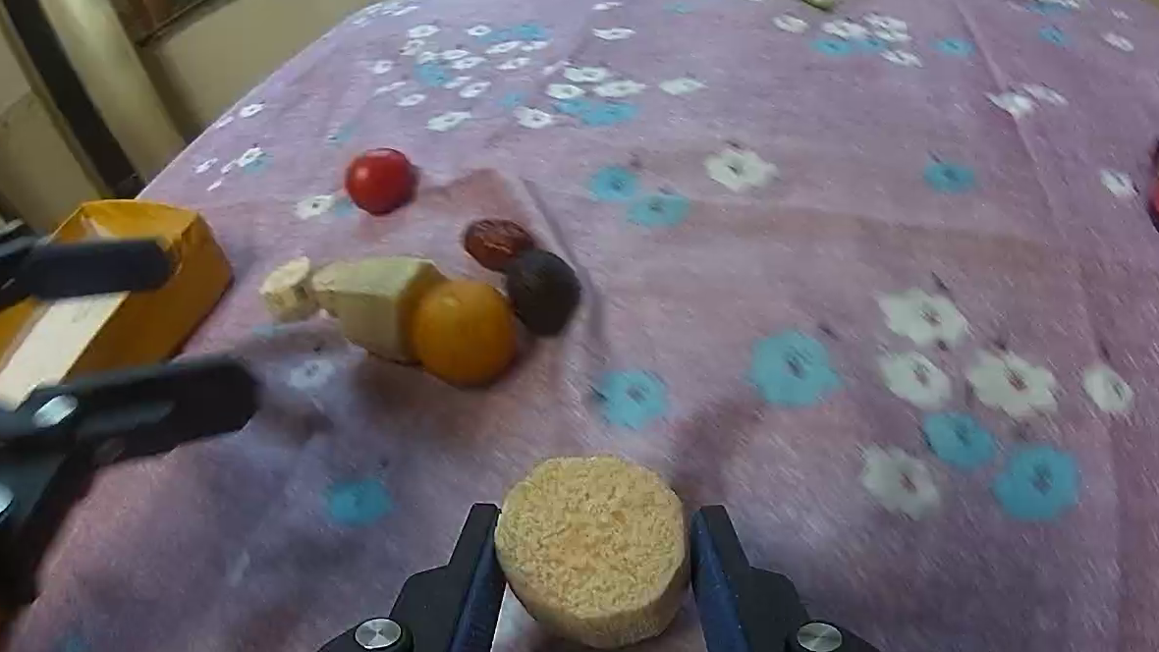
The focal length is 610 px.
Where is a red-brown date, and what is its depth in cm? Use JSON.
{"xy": [496, 241], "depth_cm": 20.9}
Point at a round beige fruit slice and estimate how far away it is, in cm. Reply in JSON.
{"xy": [592, 547], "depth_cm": 10.4}
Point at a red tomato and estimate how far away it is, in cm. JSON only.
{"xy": [378, 179], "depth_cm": 25.6}
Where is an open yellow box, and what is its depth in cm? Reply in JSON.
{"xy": [126, 290], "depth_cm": 15.6}
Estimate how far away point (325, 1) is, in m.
1.251
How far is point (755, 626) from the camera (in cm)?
8.0
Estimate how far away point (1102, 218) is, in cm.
17.1
